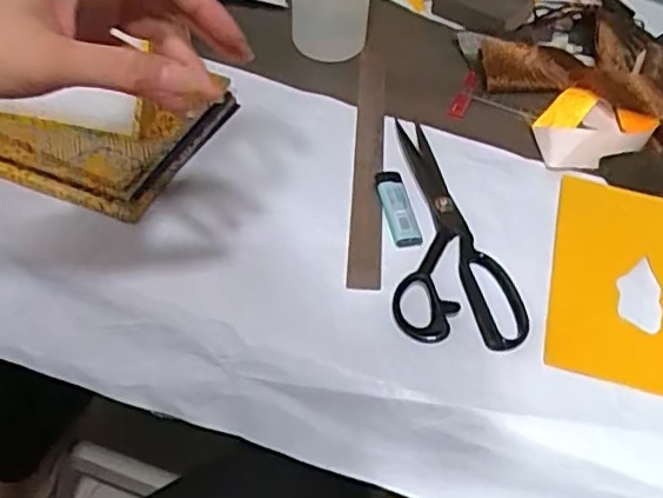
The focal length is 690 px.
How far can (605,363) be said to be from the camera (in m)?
0.513

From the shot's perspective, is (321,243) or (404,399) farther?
(321,243)

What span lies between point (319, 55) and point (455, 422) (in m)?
0.430

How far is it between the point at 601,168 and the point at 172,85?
1.435 feet

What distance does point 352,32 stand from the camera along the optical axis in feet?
2.349

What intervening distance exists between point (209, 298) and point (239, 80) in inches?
10.72

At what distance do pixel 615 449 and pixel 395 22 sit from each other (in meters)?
0.539

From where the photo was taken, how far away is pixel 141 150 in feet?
1.863

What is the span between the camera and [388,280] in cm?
53.6

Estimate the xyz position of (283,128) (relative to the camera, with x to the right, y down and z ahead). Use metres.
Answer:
(-0.044, -0.114, 0.656)

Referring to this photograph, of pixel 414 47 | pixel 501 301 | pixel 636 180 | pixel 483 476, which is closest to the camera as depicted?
pixel 483 476

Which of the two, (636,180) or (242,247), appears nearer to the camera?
(242,247)

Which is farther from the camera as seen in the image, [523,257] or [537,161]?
[537,161]

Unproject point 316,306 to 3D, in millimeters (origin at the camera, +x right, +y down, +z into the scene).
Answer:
(-10, 42, 518)

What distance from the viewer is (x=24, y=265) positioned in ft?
1.802

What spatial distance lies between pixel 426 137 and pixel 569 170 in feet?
0.451

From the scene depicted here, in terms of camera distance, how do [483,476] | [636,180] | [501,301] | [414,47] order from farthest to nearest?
[414,47] > [636,180] > [501,301] > [483,476]

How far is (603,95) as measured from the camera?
0.654 meters

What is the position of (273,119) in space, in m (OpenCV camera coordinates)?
(-0.055, -0.125, 0.668)

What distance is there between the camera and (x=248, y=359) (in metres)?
0.503

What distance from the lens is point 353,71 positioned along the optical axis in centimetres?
72.6

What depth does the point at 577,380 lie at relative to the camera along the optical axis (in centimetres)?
47.9

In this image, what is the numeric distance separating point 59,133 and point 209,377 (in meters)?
0.235
